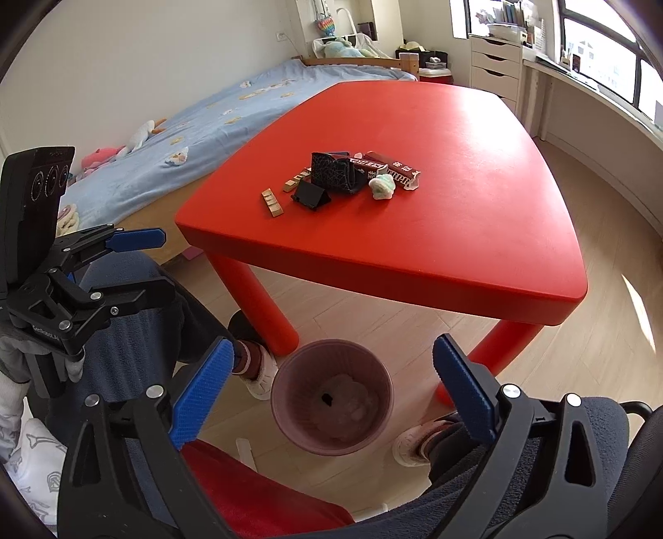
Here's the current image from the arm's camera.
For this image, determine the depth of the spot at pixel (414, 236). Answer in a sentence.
I'd say 21.6 centimeters.
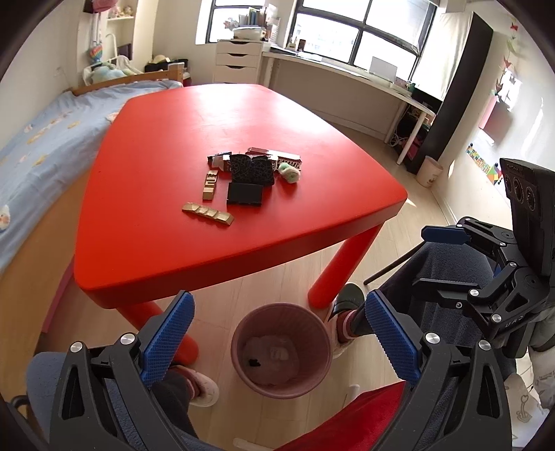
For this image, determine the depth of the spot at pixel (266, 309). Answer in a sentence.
I'd say 43.9 centimeters.
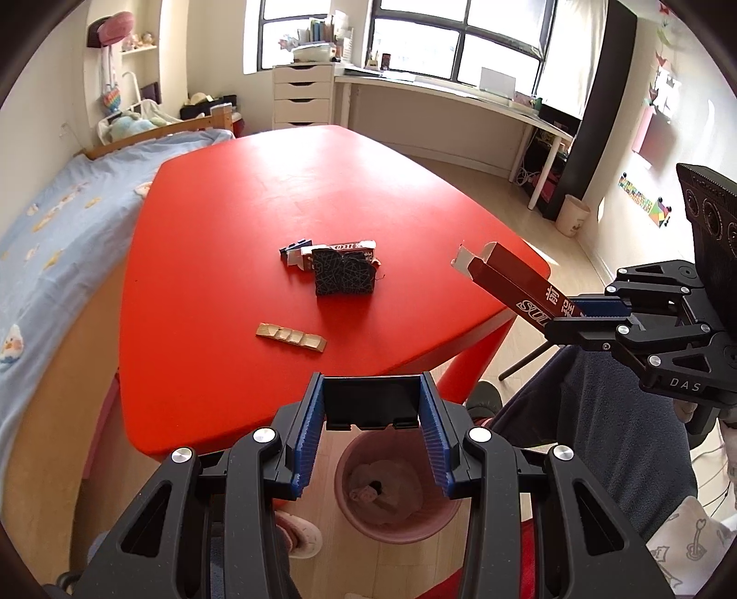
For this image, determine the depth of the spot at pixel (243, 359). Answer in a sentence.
I'd say 20.6 centimeters.
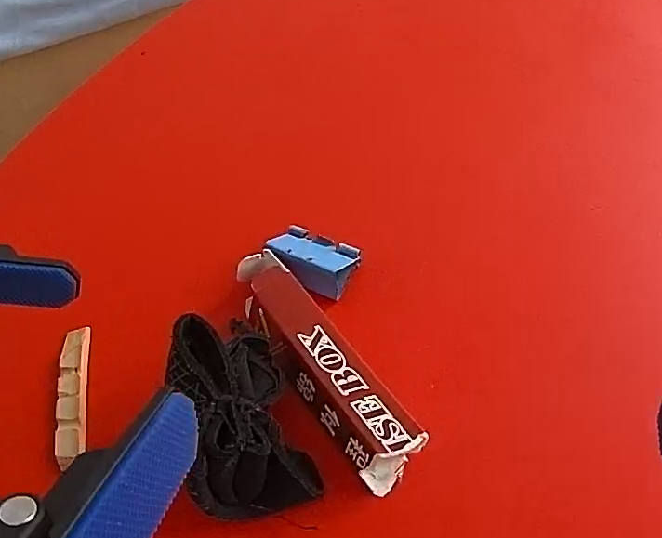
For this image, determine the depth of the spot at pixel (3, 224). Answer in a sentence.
I'd say 27.1 centimeters.
